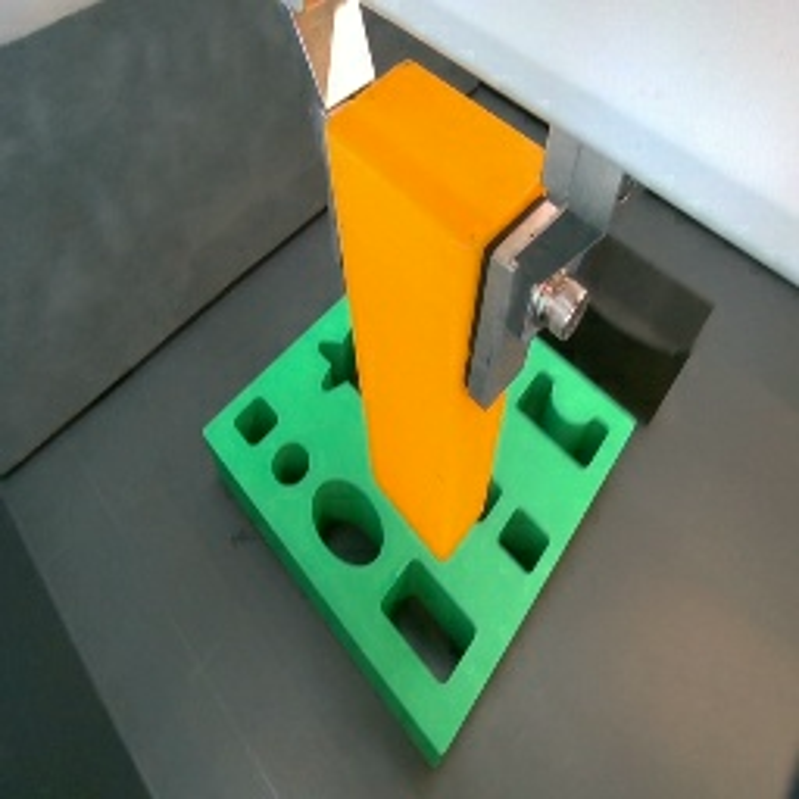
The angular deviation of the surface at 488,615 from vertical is 90 degrees.
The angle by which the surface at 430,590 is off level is 88 degrees.
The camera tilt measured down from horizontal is 53 degrees.
